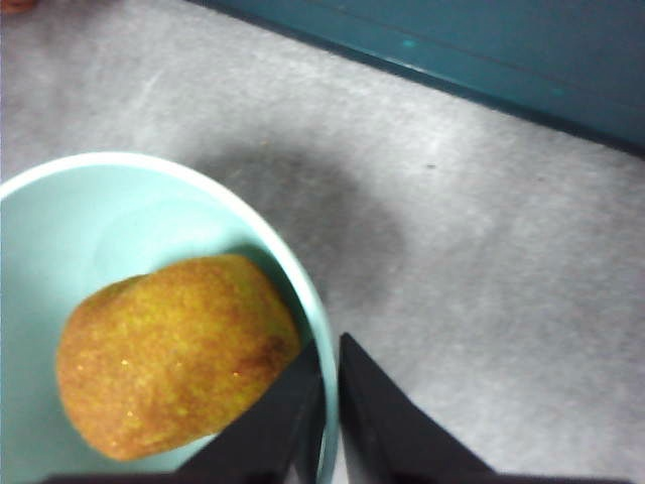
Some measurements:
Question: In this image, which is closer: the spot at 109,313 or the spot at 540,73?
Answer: spot at 109,313

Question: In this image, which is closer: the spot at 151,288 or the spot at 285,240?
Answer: spot at 151,288

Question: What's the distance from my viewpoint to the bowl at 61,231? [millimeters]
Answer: 131

